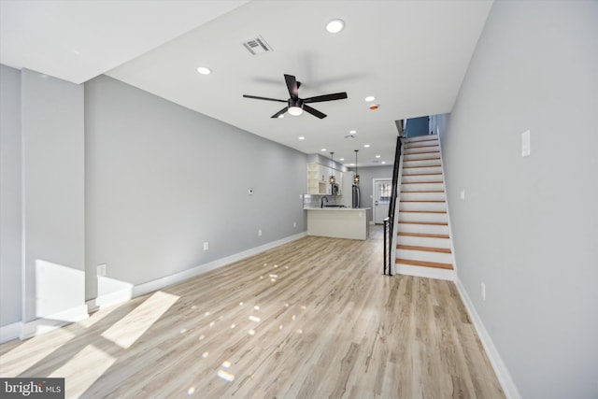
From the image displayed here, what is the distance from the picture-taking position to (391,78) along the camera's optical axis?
2.90 m

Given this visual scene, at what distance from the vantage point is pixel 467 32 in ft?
6.81

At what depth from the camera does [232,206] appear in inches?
180

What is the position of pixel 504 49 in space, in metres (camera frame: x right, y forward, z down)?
(1.41, 1.54, -1.03)

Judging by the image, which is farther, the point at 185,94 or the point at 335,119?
the point at 335,119

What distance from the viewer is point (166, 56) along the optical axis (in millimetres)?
2381

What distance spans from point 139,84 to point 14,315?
9.18 ft

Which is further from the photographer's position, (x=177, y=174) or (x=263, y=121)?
(x=263, y=121)

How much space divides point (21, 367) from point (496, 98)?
13.6 ft

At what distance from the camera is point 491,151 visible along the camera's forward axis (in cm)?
179

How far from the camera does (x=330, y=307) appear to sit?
2637mm

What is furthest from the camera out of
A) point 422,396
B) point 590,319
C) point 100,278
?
point 100,278

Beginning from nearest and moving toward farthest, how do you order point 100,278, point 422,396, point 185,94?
point 422,396
point 100,278
point 185,94

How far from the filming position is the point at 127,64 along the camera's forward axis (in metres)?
2.50

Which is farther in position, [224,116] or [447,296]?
[224,116]

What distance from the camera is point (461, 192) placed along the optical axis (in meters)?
3.03

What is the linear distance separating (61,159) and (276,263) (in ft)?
11.0

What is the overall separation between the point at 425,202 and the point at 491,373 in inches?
131

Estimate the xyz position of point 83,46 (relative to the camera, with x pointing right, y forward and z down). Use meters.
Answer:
(-1.85, 1.92, -1.31)

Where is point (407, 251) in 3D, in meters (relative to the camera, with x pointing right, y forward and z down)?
(1.86, 3.83, 0.89)

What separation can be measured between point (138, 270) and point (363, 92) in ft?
13.1

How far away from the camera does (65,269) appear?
235 centimetres

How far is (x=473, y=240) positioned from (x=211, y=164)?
402 cm
